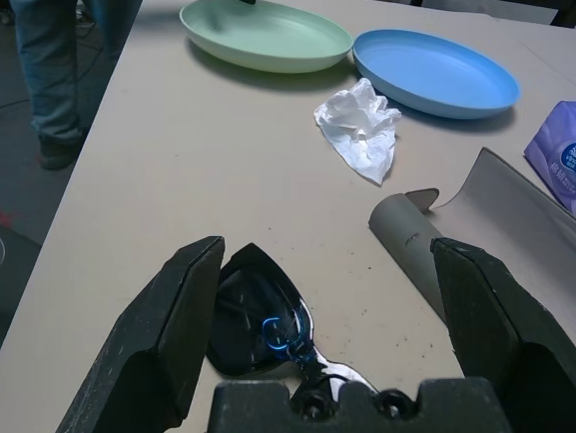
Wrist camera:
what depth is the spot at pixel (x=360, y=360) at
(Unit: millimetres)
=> 195 mm
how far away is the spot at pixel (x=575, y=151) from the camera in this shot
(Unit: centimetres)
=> 30.3 cm
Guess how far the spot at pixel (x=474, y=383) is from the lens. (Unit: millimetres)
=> 61 mm
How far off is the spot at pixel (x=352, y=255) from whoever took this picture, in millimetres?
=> 242 mm
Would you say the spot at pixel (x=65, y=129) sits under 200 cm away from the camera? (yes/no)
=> yes
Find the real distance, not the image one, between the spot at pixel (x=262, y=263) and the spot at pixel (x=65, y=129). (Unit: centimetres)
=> 119.0 cm
